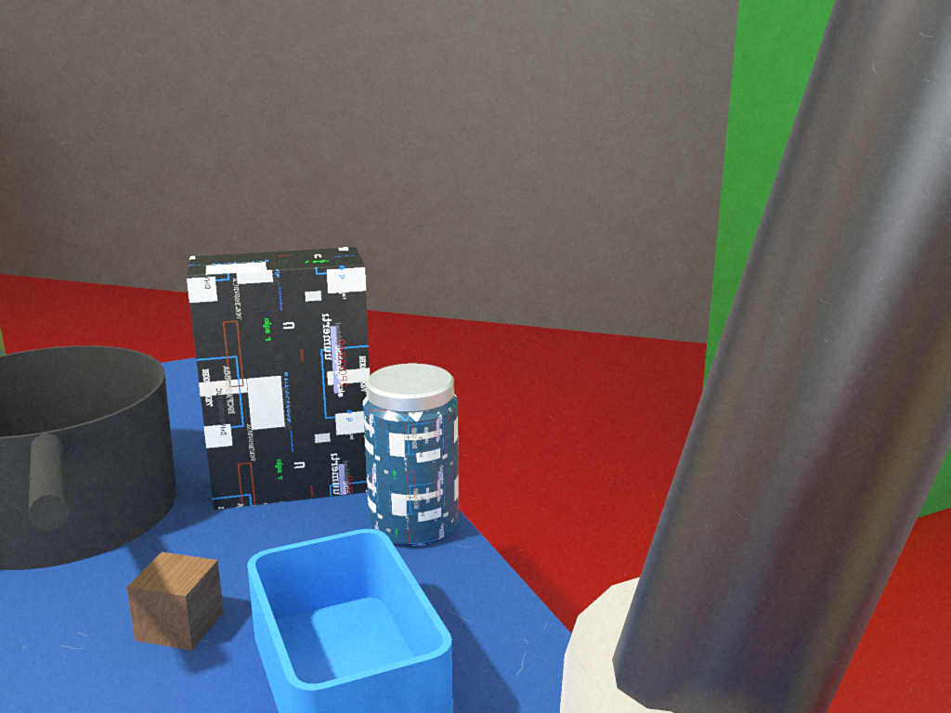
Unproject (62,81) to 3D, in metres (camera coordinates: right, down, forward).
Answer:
(-1.481, -0.988, 3.335)

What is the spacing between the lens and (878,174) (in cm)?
19.5

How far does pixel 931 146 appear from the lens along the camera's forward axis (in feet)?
0.616

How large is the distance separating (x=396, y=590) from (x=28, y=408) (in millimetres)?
442

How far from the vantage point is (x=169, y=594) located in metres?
0.624

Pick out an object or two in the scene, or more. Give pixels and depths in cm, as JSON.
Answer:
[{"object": "jar", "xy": [411, 453], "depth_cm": 72.2}, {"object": "block", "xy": [175, 601], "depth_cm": 62.5}]

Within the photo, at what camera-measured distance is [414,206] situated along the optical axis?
3097 millimetres

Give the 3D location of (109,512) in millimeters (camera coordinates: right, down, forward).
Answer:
(-293, 124, 743)

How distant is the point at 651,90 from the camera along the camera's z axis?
2.747m

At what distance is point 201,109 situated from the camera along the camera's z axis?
320.9 centimetres

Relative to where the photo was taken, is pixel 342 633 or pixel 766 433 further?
pixel 342 633

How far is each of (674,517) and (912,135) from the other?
0.112 metres

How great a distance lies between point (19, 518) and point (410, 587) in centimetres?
32.3

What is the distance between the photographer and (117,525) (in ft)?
2.468

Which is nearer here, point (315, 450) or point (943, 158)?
point (943, 158)

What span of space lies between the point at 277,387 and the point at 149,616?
221 millimetres

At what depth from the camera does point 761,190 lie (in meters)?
1.883

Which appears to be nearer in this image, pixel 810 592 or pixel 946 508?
pixel 810 592
